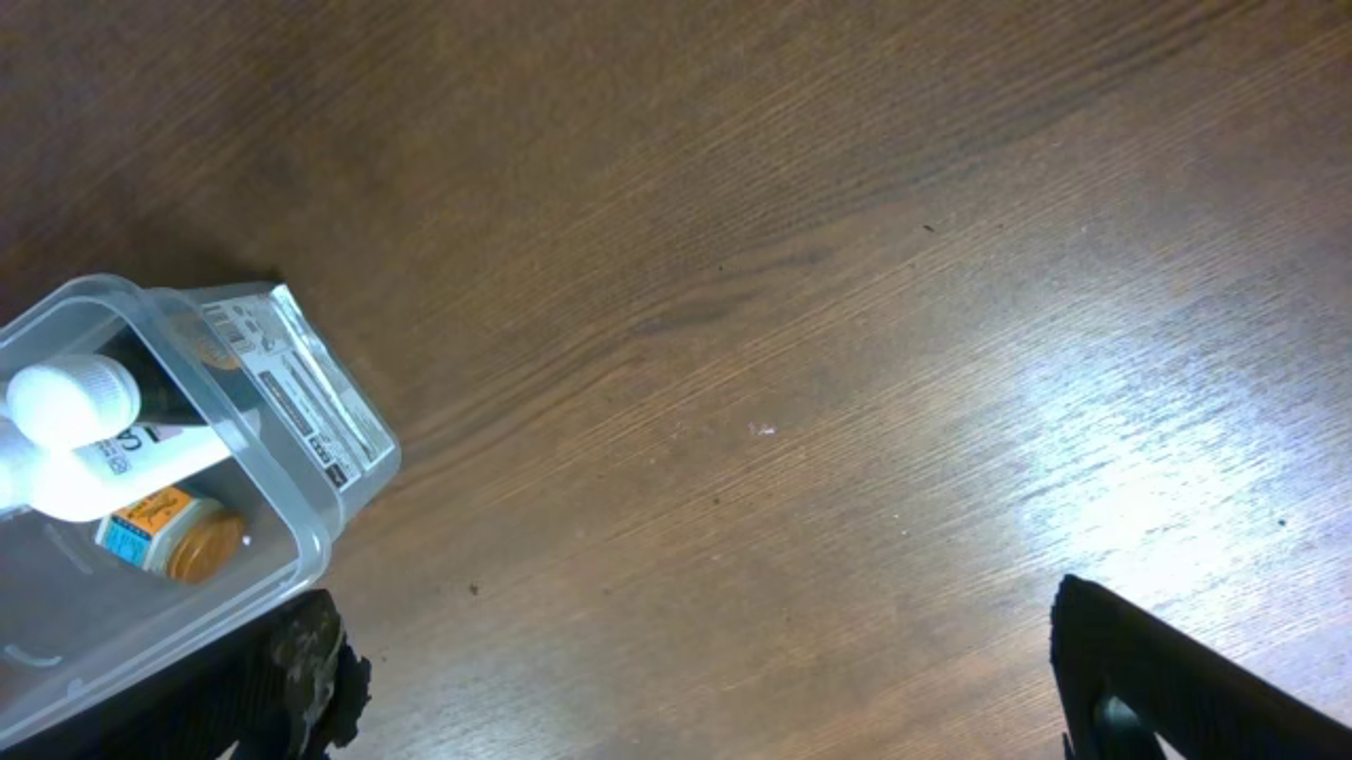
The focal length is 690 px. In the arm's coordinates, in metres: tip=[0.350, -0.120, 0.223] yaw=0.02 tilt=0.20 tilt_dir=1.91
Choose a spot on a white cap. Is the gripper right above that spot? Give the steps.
White cap: pixel (72, 393)
Going straight down, the gripper lands at: (704, 333)
Error right in the picture ≈ -0.204 m
Error up in the picture ≈ -0.003 m
Picture right, in the arm's axes = (cos(yaw), sin(yaw)) = (cos(0.02), sin(0.02)) = (1.000, 0.020)
Picture up, in the arm's axes = (-sin(yaw), cos(yaw)) = (-0.020, 1.000)
Move = error right * picture right + error up * picture up = -0.204 * (1.000, 0.020) + (-0.003) * (-0.020, 1.000) = (-0.204, -0.007) m
New position = tip + move = (0.350, -0.120) + (-0.204, -0.007) = (0.146, -0.127) m
Length of the move = sqrt((-0.204)^2 + (-0.007)^2) = 0.204 m
Lined up (within 0.02 m)? 0.204 >= 0.02, so no
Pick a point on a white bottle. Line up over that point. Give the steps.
White bottle: pixel (77, 484)
Going straight down, the gripper lands at: (704, 333)
Error right in the picture ≈ -0.227 m
Error up in the picture ≈ -0.042 m
Picture right, in the arm's axes = (cos(yaw), sin(yaw)) = (cos(0.02), sin(0.02)) = (1.000, 0.020)
Picture up, in the arm's axes = (-sin(yaw), cos(yaw)) = (-0.020, 1.000)
Move = error right * picture right + error up * picture up = -0.227 * (1.000, 0.020) + (-0.042) * (-0.020, 1.000) = (-0.226, -0.047) m
New position = tip + move = (0.350, -0.120) + (-0.226, -0.047) = (0.124, -0.167) m
Length of the move = sqrt((-0.226)^2 + (-0.047)^2) = 0.231 m
Already lined up (within 0.02 m)? 0.231 >= 0.02, so no
